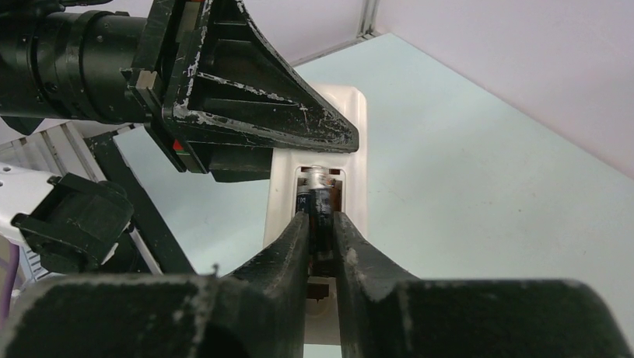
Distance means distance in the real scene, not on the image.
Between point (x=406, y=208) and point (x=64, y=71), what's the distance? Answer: 459 mm
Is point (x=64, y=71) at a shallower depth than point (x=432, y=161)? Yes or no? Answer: yes
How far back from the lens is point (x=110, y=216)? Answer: 337 mm
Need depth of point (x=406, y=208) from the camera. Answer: 525 mm
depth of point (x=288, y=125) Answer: 159 mm
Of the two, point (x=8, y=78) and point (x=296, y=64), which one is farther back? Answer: point (x=296, y=64)
